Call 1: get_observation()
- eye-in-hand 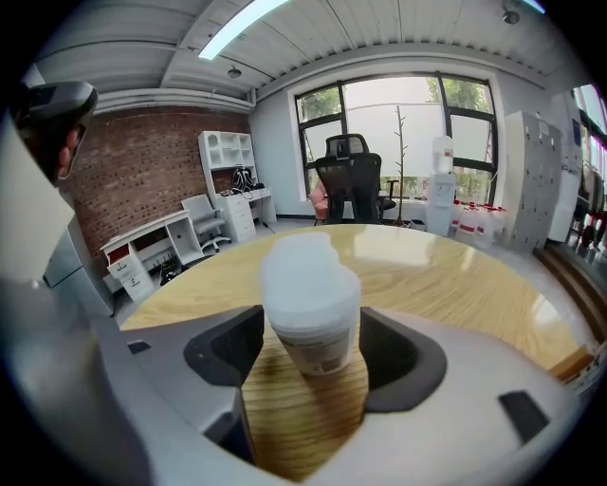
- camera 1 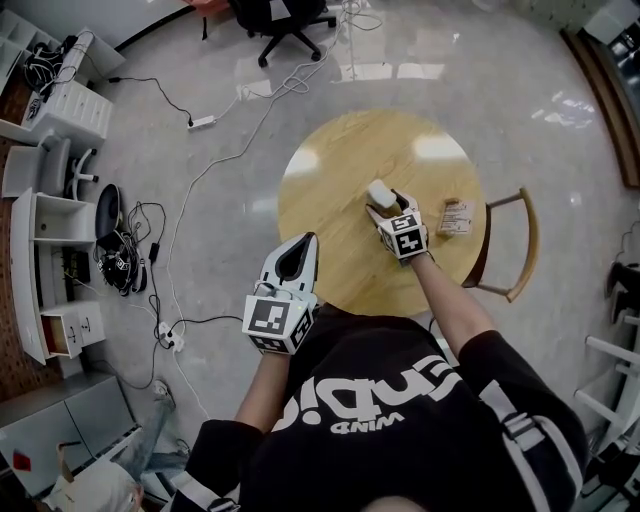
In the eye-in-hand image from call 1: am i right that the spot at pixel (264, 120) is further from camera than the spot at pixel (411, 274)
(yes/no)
yes
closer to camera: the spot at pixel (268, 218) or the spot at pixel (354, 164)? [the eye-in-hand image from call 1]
The spot at pixel (354, 164) is in front.
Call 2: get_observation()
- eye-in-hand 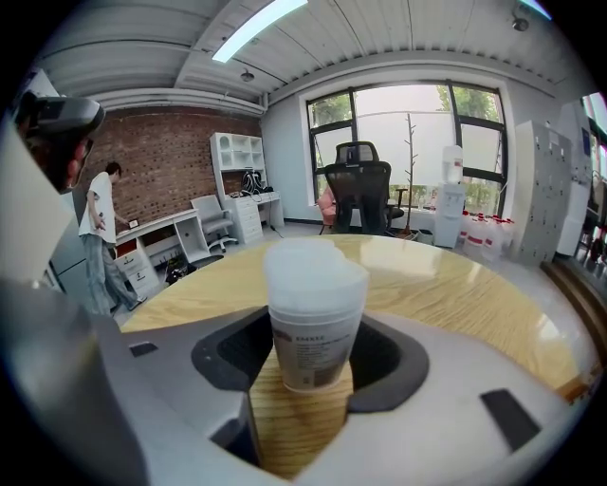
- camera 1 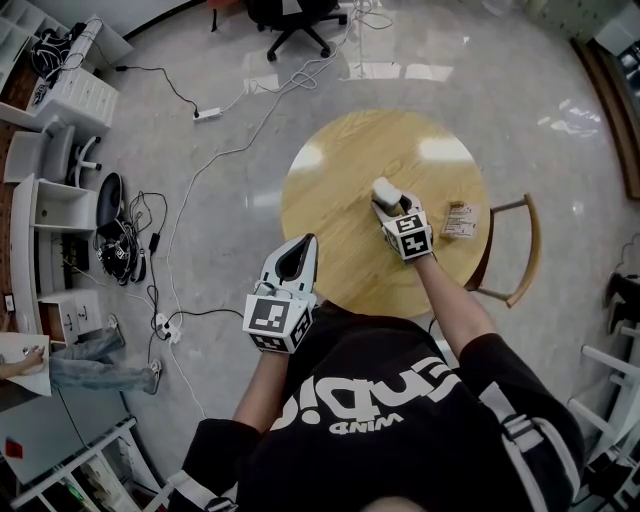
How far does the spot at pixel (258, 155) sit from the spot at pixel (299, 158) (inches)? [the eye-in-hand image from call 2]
Somewhere around 34.9 inches.
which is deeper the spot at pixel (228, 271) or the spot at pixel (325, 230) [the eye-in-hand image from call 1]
The spot at pixel (325, 230), it's more distant.
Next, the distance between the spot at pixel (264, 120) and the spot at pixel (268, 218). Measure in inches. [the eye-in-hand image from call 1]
roughly 85.8 inches
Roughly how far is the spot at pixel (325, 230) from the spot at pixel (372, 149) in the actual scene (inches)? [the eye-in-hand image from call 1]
About 102.1 inches apart.
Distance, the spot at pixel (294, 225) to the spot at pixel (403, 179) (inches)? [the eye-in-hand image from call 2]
Roughly 89.5 inches in a straight line.
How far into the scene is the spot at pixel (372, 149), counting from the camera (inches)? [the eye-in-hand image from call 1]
The depth is 83.6 inches.
